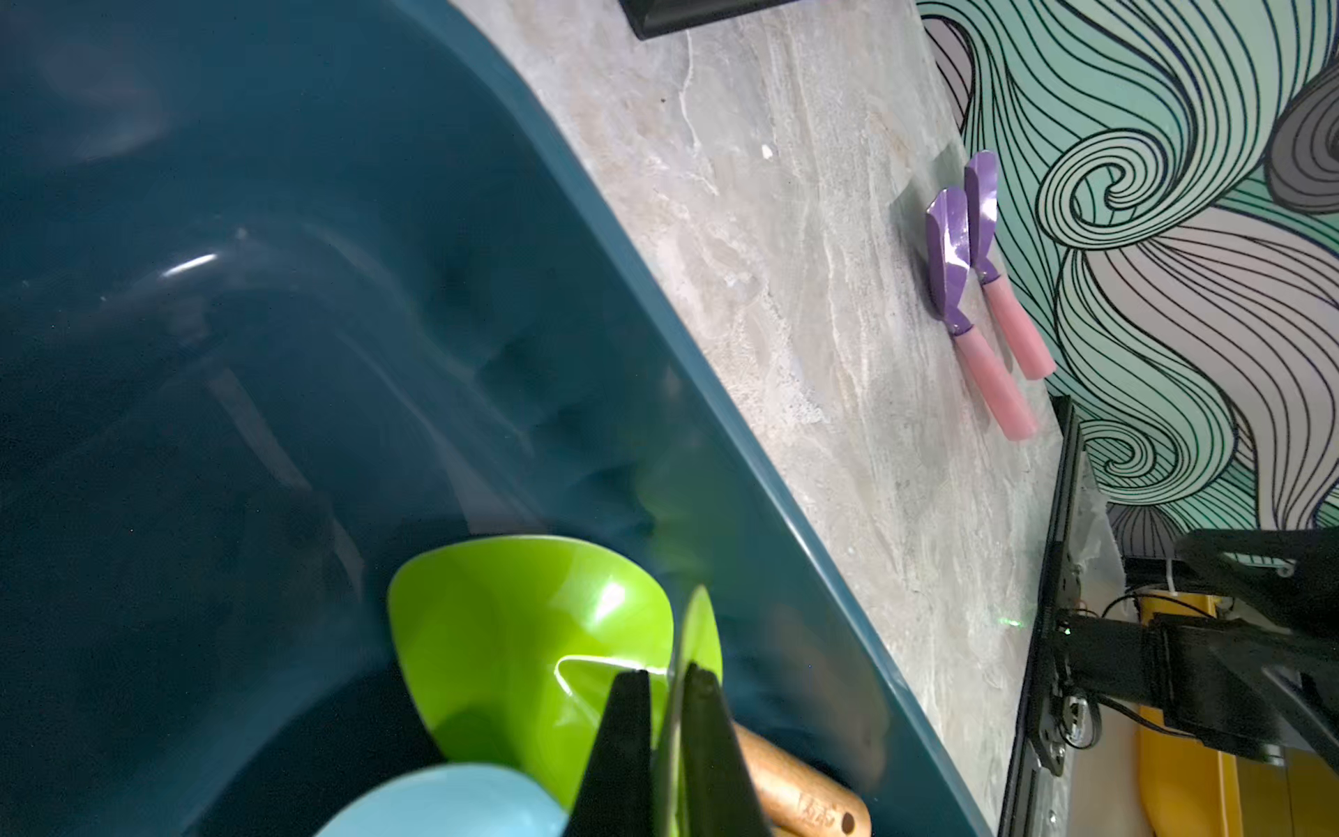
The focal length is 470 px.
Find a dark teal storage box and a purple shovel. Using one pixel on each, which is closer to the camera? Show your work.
Dark teal storage box: at (346, 347), depth ≈ 11.5 cm
Purple shovel: at (946, 216), depth ≈ 33.8 cm
Comparison: 11.5 < 33.8
Closer to the camera: dark teal storage box
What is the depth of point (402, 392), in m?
0.122
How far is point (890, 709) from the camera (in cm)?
14.8
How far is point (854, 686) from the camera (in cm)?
14.8
